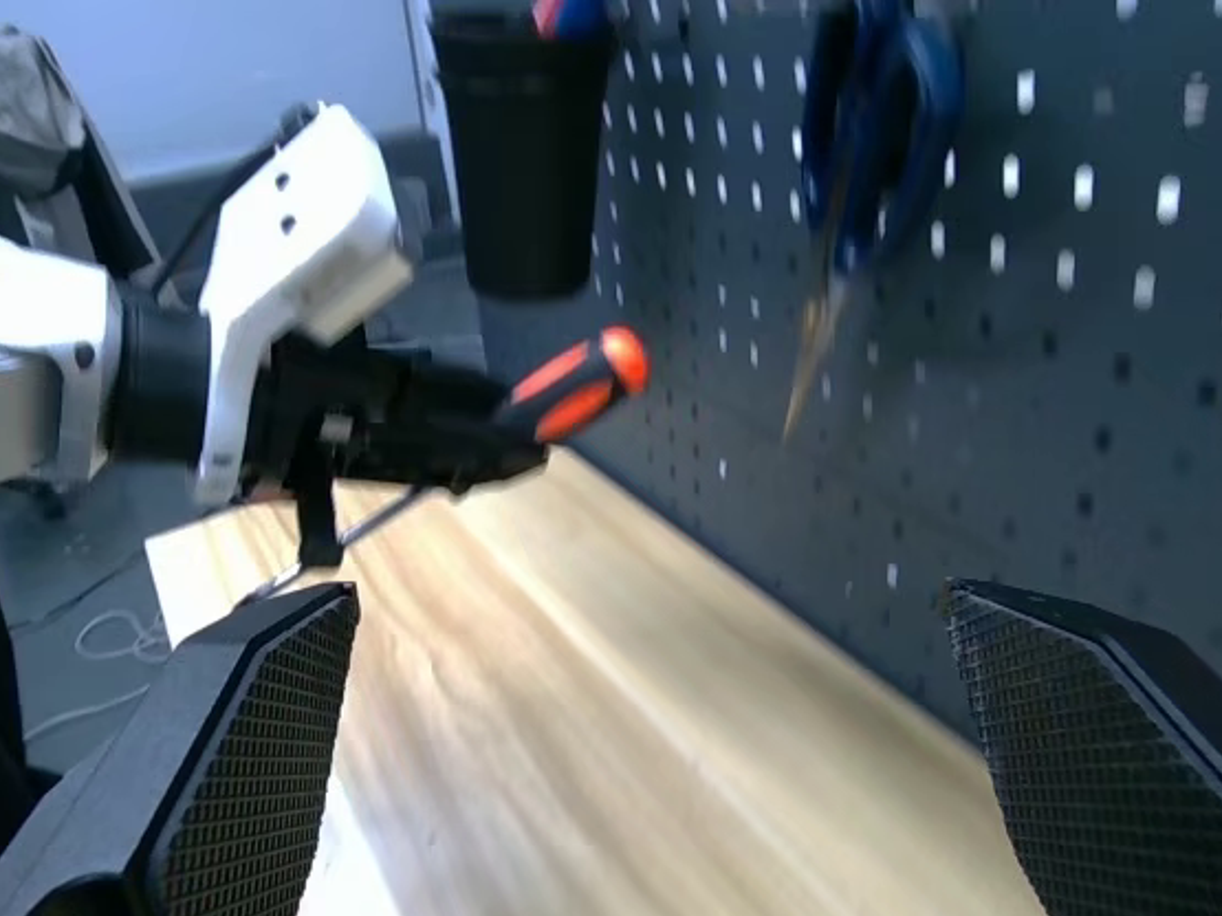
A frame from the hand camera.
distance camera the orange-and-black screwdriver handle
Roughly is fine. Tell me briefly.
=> From the lens, the orange-and-black screwdriver handle is about 12 inches away.
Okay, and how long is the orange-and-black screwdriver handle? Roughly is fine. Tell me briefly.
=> End to end, the orange-and-black screwdriver handle spans about 2 inches.
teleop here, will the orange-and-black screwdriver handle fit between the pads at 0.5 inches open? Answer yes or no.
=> no
